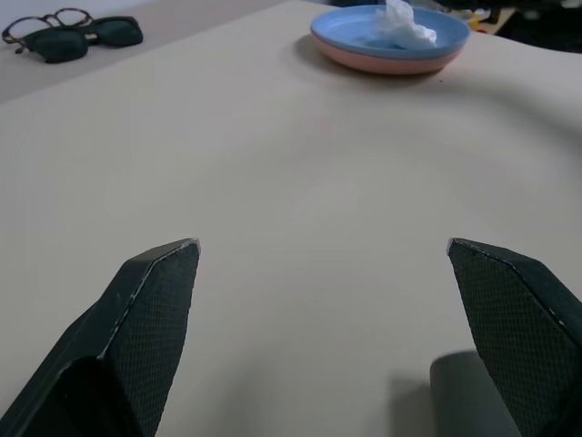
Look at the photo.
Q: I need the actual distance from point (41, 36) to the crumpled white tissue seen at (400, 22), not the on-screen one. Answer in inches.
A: 17.2 in
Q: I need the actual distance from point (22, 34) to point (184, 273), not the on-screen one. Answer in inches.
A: 24.4 in
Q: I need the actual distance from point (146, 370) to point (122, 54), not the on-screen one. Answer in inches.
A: 20.2 in
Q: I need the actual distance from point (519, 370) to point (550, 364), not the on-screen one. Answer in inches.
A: 0.4 in
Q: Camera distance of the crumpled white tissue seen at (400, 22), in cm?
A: 41.9 cm
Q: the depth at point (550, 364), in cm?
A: 6.2 cm
